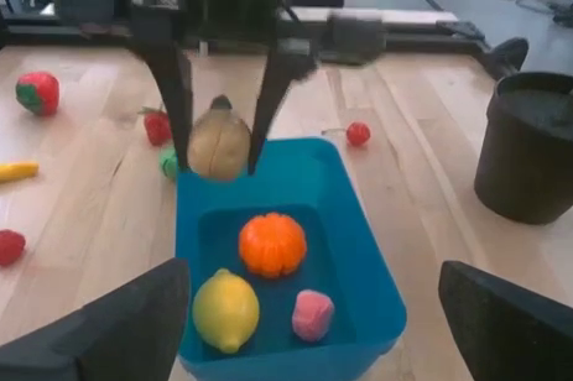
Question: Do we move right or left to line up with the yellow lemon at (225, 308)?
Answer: Left

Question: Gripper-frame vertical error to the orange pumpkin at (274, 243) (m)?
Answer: Down 0.063 metres

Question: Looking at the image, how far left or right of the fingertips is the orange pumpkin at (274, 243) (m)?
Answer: Left 0.011 metres

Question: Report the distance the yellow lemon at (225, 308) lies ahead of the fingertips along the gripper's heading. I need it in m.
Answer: 0.119 metres

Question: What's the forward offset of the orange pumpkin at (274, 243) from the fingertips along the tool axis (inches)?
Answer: 6.9 inches

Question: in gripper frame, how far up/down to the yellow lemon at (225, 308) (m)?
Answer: Down 0.082 metres

